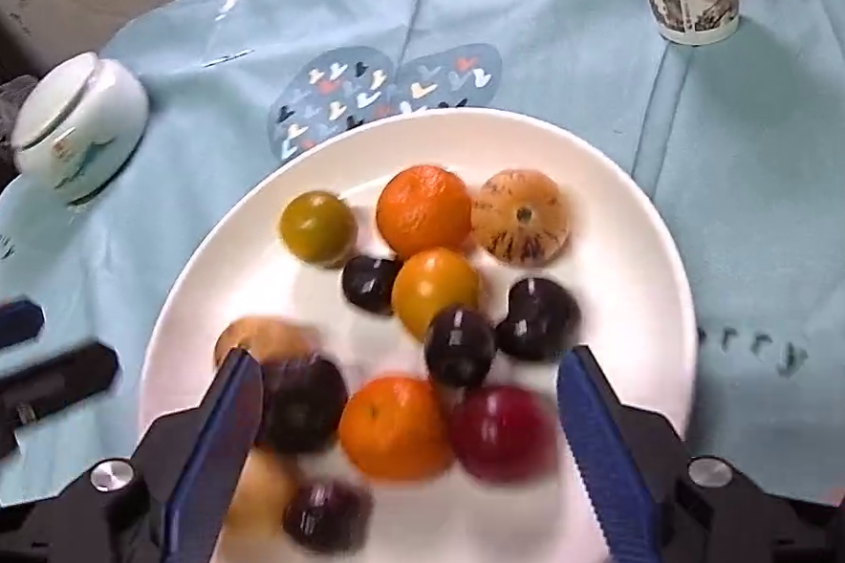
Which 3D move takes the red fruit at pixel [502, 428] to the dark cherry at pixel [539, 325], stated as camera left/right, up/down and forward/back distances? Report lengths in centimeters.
1.7 to the right / 3.0 up / 2.8 forward
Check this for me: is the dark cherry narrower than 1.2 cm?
No
